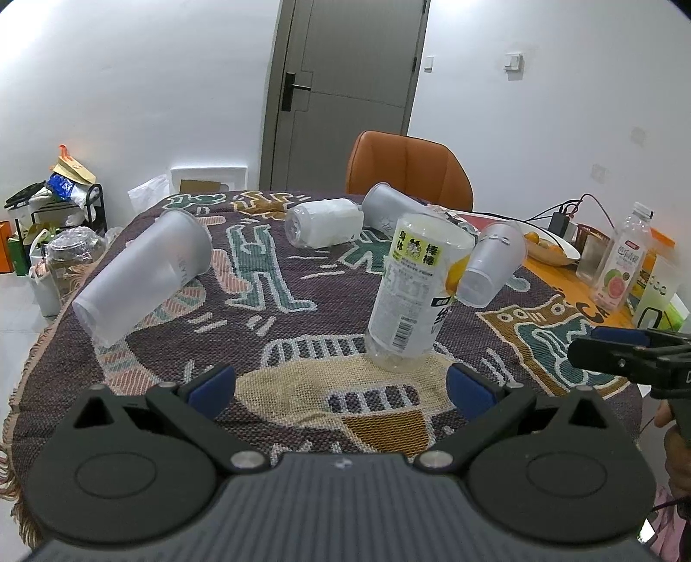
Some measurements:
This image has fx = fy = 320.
**Point 357,18 and point 597,258: which of them is farther from the lens?
A) point 357,18 B) point 597,258**
A

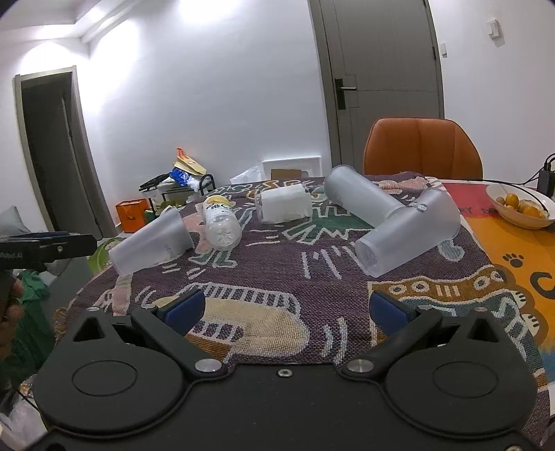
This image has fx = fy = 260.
**Point 284,63 and point 86,250: which of them is farther from the lens?
A) point 284,63 B) point 86,250**
A

